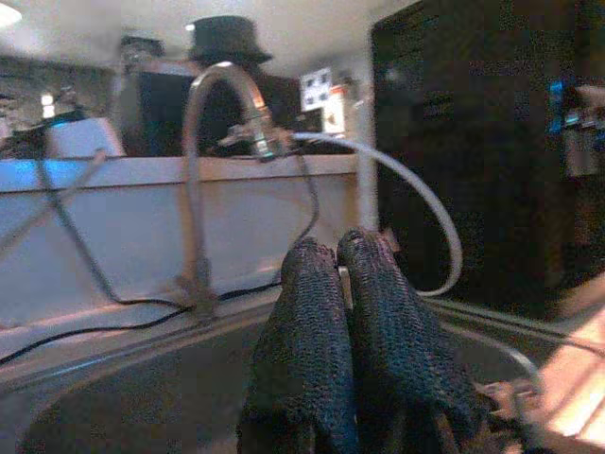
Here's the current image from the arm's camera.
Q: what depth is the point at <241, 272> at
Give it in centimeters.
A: approx. 63.2 centimeters
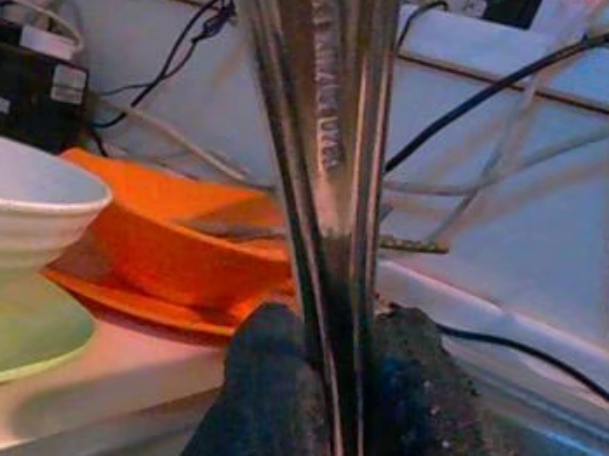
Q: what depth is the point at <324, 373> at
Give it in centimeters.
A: approx. 8.4 centimeters
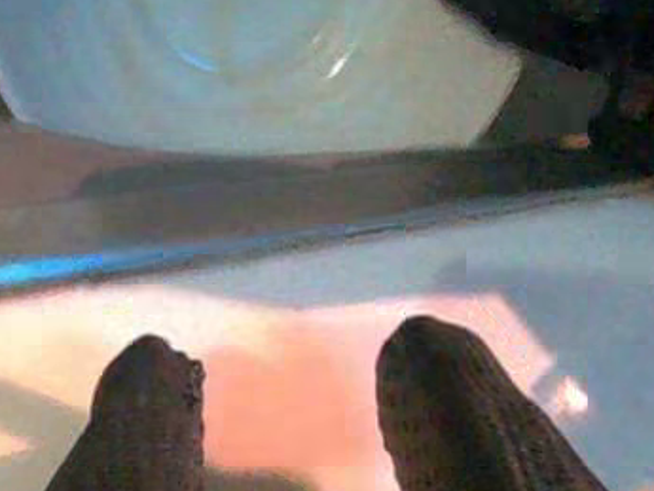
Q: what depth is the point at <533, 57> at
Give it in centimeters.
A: approx. 24.7 centimeters
